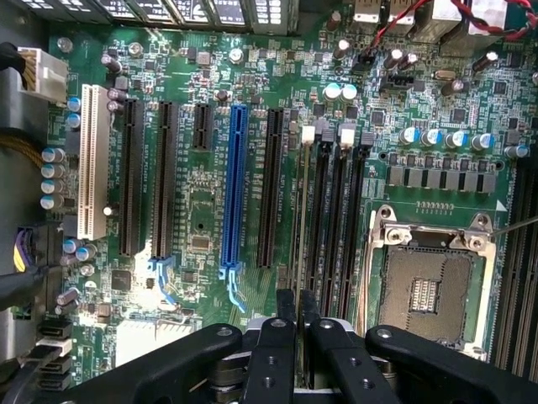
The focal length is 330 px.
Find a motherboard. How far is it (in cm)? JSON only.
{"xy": [238, 167], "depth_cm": 18.1}
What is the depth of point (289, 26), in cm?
17.5
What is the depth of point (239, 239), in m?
0.192
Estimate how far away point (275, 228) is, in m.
0.192
